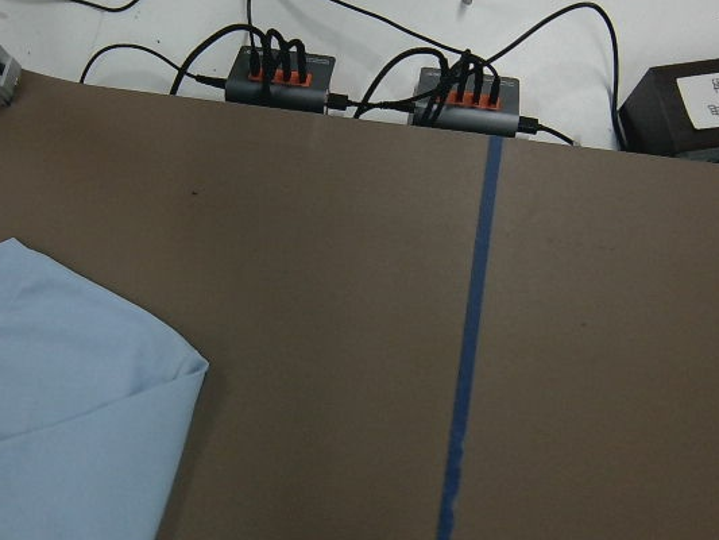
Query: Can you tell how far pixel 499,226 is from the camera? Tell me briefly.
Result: In this image, the depth of pixel 499,226 is roughly 45.3 centimeters.
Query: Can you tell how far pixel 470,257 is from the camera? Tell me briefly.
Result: In this image, the depth of pixel 470,257 is roughly 44.6 centimeters.
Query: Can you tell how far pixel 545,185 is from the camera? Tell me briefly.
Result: In this image, the depth of pixel 545,185 is roughly 46.1 centimeters.
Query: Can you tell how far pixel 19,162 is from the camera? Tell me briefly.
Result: In this image, the depth of pixel 19,162 is roughly 47.0 centimeters.
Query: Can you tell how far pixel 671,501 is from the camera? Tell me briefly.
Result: In this image, the depth of pixel 671,501 is roughly 39.9 centimeters.
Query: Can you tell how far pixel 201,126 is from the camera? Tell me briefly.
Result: In this image, the depth of pixel 201,126 is roughly 47.8 centimeters.
